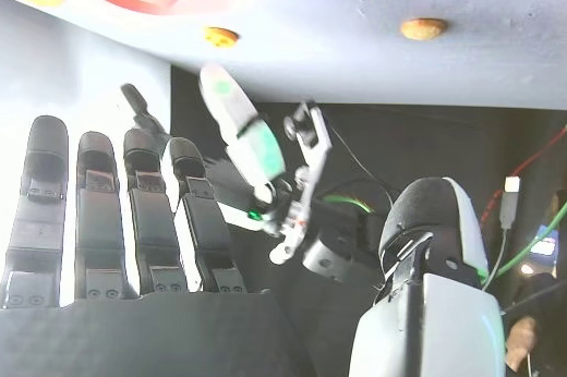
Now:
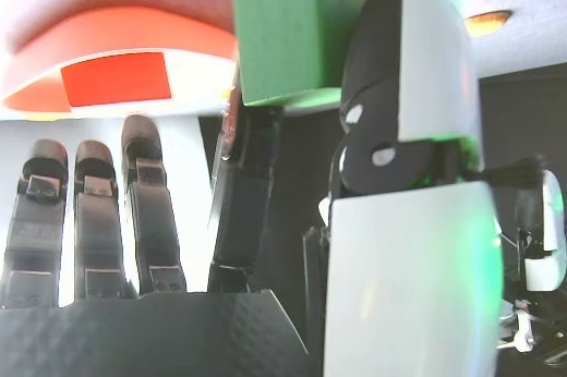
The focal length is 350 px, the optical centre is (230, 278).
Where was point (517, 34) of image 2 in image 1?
[445, 53]
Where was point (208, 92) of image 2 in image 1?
[193, 32]
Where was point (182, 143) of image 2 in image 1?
[152, 84]
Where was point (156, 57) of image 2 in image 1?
out of view
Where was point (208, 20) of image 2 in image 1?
out of view
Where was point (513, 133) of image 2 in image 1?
[430, 159]
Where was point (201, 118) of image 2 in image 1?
[173, 67]
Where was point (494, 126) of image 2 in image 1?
[417, 150]
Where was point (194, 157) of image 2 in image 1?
[160, 102]
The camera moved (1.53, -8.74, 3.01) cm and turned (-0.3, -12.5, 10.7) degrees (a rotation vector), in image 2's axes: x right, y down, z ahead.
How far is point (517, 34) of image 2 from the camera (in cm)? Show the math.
Match in image 1: (445, 53)
Lens distortion: too large to triangulate
Estimated depth ≈ 29.0 cm
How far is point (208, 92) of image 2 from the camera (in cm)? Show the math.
Match in image 1: (193, 32)
Lens distortion: too large to triangulate
Estimated depth ≈ 39.0 cm
